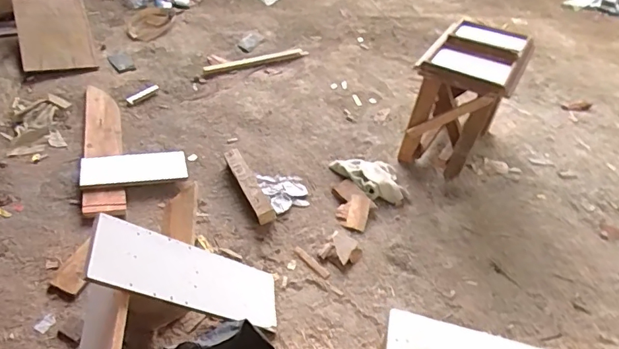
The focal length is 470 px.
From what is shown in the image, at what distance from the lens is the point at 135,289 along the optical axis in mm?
763

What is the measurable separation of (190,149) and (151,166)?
15.1cm

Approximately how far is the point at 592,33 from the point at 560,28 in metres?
0.127

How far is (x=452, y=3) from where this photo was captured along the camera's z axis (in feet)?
7.664

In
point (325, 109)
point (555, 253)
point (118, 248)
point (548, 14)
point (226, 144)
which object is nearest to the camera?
point (118, 248)

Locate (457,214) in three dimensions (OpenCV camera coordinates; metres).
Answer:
(0.368, 0.100, 1.259)

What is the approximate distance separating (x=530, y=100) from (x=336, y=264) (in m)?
1.071

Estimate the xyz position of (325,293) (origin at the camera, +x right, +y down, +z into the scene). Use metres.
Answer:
(0.028, 0.255, 1.036)

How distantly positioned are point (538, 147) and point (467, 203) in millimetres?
394

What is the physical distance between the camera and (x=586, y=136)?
63.24 inches

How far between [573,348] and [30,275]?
112.0 centimetres

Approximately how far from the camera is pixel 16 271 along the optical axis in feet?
3.077

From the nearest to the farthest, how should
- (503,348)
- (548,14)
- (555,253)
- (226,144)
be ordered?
1. (503,348)
2. (555,253)
3. (226,144)
4. (548,14)

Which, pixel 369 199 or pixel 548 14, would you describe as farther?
pixel 548 14

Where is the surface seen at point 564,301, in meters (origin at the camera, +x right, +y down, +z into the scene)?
(0.541, 0.272, 1.107)

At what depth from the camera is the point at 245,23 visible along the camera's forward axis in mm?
1911

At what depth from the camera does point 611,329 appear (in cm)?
107.0

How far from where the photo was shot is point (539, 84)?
183.1 centimetres

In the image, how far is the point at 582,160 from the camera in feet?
4.889

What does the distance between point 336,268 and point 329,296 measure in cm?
7.2

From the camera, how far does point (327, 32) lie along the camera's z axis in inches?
75.82

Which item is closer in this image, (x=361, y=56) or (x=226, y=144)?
(x=226, y=144)

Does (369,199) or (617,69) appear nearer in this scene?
(369,199)
